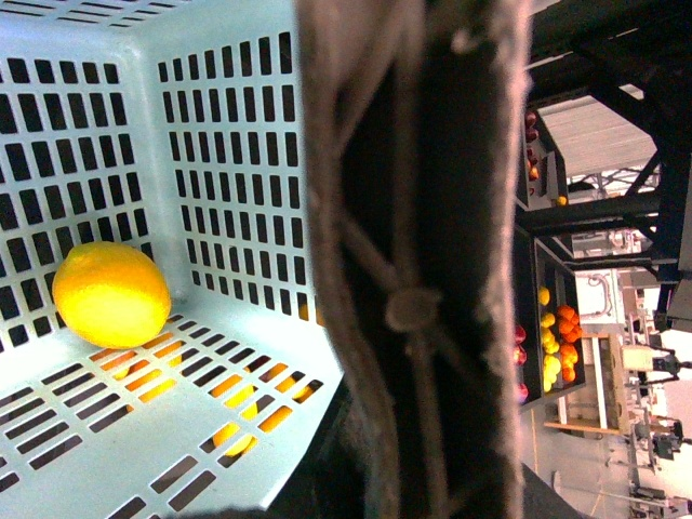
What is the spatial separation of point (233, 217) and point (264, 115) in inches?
3.18

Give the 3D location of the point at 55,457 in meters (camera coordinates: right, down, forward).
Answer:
(-0.157, 0.104, 0.232)

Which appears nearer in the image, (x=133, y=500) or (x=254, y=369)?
(x=133, y=500)

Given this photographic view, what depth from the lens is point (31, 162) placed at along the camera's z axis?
0.27 metres

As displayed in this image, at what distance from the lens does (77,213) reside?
0.979 feet

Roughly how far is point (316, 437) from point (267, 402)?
19.3cm

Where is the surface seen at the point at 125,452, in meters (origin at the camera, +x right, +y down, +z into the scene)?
(-0.121, 0.103, 0.235)

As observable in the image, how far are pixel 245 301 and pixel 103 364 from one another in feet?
0.35

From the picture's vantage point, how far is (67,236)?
0.30 meters

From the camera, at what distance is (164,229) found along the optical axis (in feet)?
1.15

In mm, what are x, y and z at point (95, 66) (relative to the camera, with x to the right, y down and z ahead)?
(-169, -135, 289)

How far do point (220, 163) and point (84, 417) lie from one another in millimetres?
183

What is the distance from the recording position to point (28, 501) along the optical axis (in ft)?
0.68

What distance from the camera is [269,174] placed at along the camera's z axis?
0.935 feet

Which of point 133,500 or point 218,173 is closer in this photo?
point 133,500

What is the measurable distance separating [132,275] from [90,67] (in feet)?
0.48

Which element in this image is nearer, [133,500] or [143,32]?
[133,500]

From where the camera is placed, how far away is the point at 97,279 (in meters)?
0.27

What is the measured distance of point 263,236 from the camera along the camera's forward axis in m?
0.31

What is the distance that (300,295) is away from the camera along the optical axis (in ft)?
1.00

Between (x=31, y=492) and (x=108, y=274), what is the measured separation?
0.12 m
